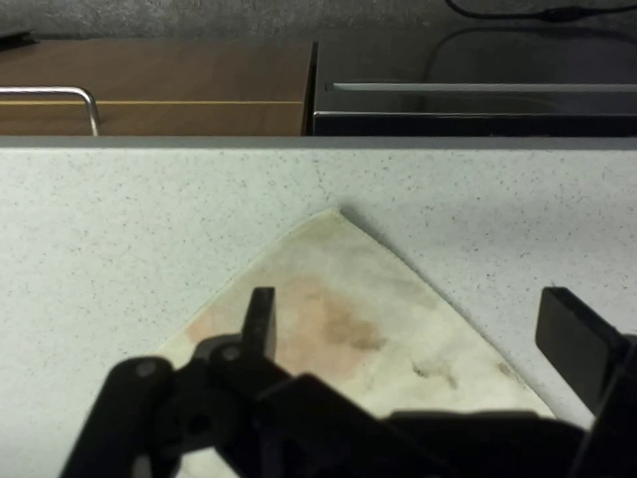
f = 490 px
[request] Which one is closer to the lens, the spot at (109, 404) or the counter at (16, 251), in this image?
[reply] the spot at (109, 404)
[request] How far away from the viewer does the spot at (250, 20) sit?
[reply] 107.5 cm
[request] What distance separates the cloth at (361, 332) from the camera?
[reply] 36.4 cm
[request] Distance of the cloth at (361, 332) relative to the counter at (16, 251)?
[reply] 25.2 cm
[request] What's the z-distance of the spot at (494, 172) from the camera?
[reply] 30.6 cm
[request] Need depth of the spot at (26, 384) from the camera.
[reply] 39.6 cm
